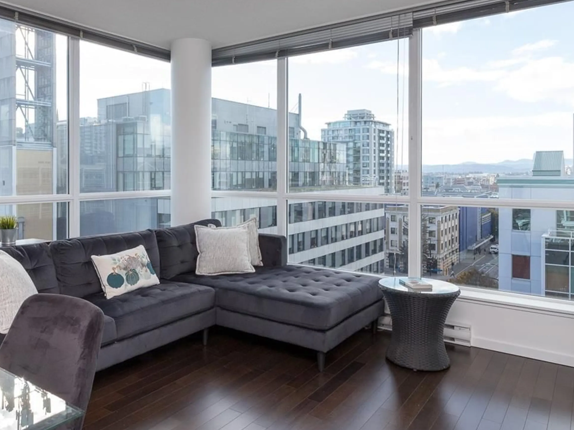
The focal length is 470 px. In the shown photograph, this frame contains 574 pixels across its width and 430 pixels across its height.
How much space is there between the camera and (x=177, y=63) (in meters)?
4.73

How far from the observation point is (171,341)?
10.8ft

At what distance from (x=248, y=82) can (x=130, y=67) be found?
1250 mm

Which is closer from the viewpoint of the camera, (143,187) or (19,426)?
(19,426)

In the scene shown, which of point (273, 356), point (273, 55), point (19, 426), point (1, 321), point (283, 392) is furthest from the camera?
point (273, 55)

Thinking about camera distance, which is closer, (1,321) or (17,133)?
(1,321)

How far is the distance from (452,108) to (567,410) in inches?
91.6

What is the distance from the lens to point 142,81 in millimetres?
4813

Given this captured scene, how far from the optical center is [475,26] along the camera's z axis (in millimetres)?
3951

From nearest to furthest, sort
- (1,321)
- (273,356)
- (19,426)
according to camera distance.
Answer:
(19,426) < (1,321) < (273,356)

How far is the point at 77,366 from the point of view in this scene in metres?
1.42

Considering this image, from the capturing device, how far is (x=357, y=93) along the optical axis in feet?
14.6

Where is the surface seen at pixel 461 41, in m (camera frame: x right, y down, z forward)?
(1.38, -1.40, 3.99)

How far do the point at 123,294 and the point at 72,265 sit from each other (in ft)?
1.38

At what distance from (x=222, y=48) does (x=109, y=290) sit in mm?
2965

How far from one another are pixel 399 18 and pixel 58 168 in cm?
320

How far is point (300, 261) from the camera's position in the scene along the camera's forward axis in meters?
4.78

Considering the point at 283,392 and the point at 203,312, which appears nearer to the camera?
the point at 283,392

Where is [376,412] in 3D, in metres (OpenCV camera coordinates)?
(0.48, 1.09, 2.66)

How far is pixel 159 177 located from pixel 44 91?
149cm

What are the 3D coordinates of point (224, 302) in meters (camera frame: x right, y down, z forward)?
(-0.50, 0.68, 3.64)

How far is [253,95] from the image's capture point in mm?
5007

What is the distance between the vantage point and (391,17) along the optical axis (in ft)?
13.4
